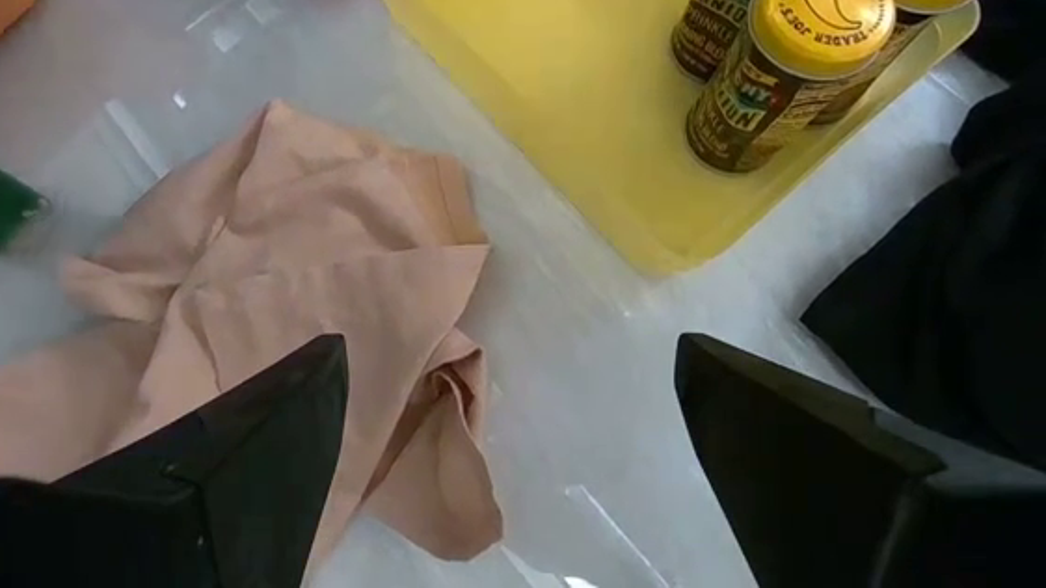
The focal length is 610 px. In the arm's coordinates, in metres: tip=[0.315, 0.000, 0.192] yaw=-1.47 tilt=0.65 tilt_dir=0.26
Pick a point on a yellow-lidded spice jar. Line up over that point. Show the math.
Yellow-lidded spice jar: pixel (816, 32)
Where the gripper would land: (530, 407)
Gap right in the image: about 0.109 m
Gap up in the image: about 0.129 m
Image right, in the arm's axes = (cos(yaw), sin(yaw)) = (cos(-1.47), sin(-1.47)) = (0.101, -0.995)
Image up, in the arm's axes = (-sin(yaw), cos(yaw)) = (0.995, 0.101)
Move = gap right * image right + gap up * image up = 0.109 * (0.101, -0.995) + 0.129 * (0.995, 0.101) = (0.139, -0.095) m
New position = tip + move = (0.315, 0.000) + (0.139, -0.095) = (0.454, -0.095) m
Length of the move = sqrt(0.139^2 + (-0.095)^2) = 0.168 m
Lined up to begin with (within 0.02 m)? 0.168 >= 0.02, so no
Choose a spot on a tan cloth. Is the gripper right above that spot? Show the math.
Tan cloth: pixel (304, 237)
Where the gripper would land: (530, 407)
Gap right in the image: about -0.109 m
Gap up in the image: about 0.081 m
Image right, in the arm's axes = (cos(yaw), sin(yaw)) = (cos(-1.47), sin(-1.47)) = (0.101, -0.995)
Image up, in the arm's axes = (-sin(yaw), cos(yaw)) = (0.995, 0.101)
Move = gap right * image right + gap up * image up = -0.109 * (0.101, -0.995) + 0.081 * (0.995, 0.101) = (0.070, 0.117) m
New position = tip + move = (0.315, 0.000) + (0.070, 0.117) = (0.385, 0.117) m
Length of the move = sqrt(0.070^2 + 0.117^2) = 0.136 m
Lined up (within 0.02 m)? 0.136 >= 0.02, so no
